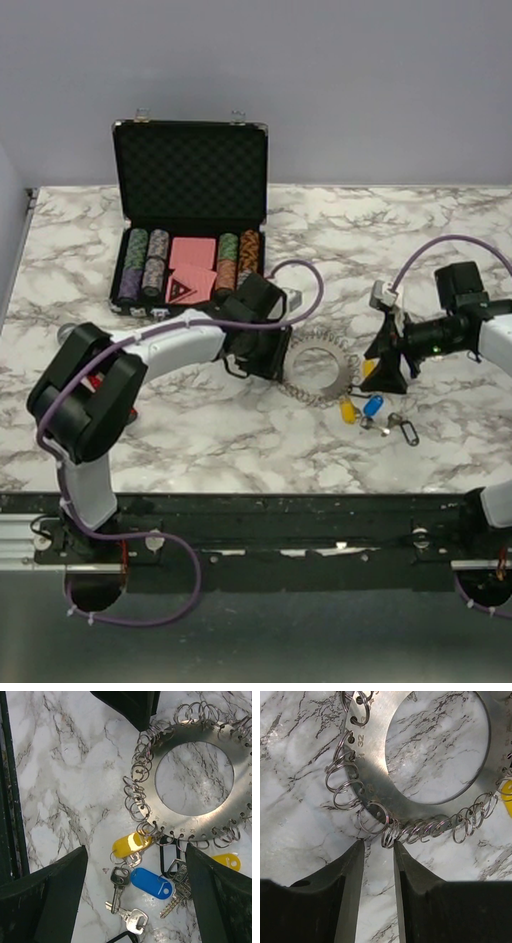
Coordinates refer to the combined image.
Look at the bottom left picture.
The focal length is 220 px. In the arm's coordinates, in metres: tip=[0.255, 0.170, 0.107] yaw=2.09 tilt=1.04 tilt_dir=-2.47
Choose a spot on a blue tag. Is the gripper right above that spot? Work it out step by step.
Blue tag: at (151, 883)
Where the gripper would land: (159, 853)
Offset right in the image: about -0.009 m
Offset up in the image: about -0.033 m
Image right, in the arm's axes = (cos(yaw), sin(yaw)) = (cos(2.09), sin(2.09)) = (-0.496, 0.868)
Image up, in the arm's axes = (-sin(yaw), cos(yaw)) = (-0.868, -0.496)
Move = offset right * image right + offset up * image up = -0.009 * (-0.496, 0.868) + (-0.033) * (-0.868, -0.496) = (0.033, 0.009) m
Target = tip + move = (0.255, 0.170) + (0.033, 0.009) = (0.288, 0.179) m
Length of the move = sqrt(0.033^2 + 0.009^2) = 0.034 m
Lined up (within 0.02 m)? 0.034 >= 0.02, so no
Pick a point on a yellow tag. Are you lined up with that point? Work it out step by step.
Yellow tag: at (132, 842)
Where the gripper would land: (159, 853)
Offset right in the image: about -0.031 m
Offset up in the image: about 0.012 m
Image right, in the arm's axes = (cos(yaw), sin(yaw)) = (cos(2.09), sin(2.09)) = (-0.496, 0.868)
Image up, in the arm's axes = (-sin(yaw), cos(yaw)) = (-0.868, -0.496)
Move = offset right * image right + offset up * image up = -0.031 * (-0.496, 0.868) + 0.012 * (-0.868, -0.496) = (0.005, -0.033) m
Target = tip + move = (0.255, 0.170) + (0.005, -0.033) = (0.260, 0.137) m
Length of the move = sqrt(0.005^2 + (-0.033)^2) = 0.033 m
Lined up (within 0.02 m)? 0.033 >= 0.02, so no
